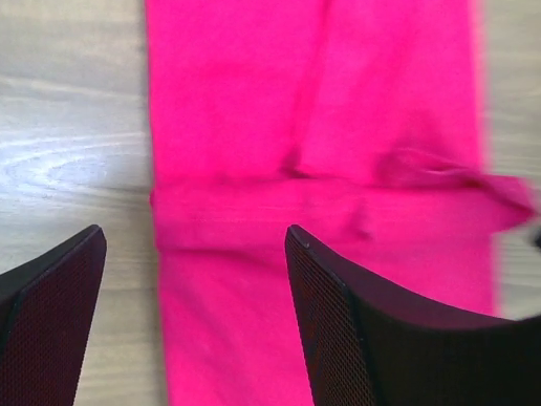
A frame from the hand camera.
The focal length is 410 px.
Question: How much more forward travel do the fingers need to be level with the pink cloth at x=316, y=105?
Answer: 5.1 inches.

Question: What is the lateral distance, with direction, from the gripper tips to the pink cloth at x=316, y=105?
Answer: 3.0 inches to the right.

